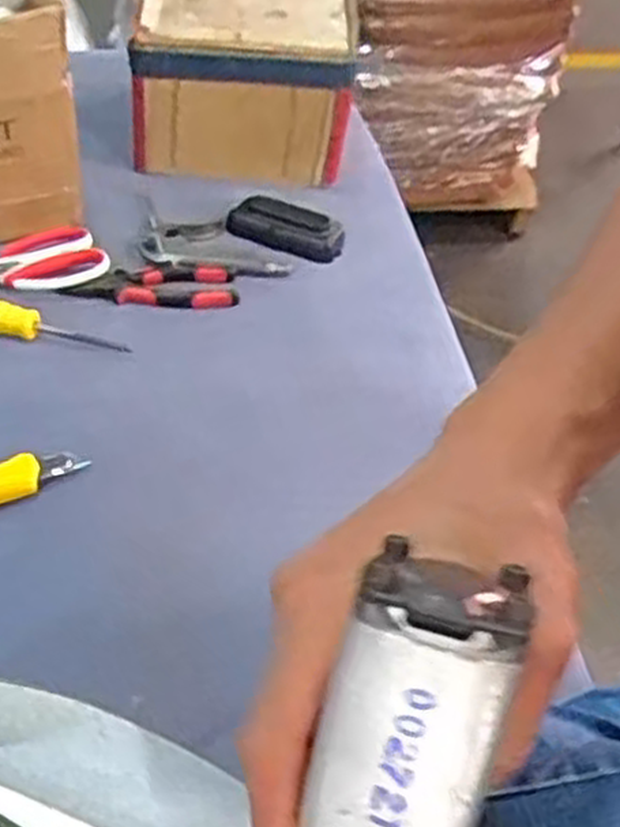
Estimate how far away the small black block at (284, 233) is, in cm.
89.4
